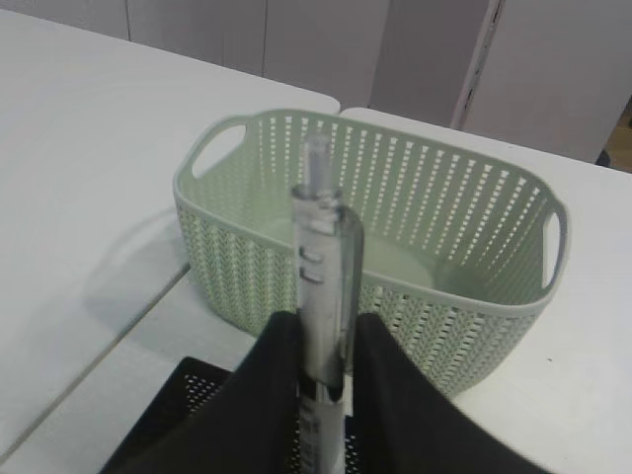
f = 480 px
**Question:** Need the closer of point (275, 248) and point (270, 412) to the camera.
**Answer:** point (270, 412)

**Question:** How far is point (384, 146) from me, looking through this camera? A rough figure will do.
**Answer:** around 36 cm

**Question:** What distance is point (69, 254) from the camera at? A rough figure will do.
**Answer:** around 35 cm

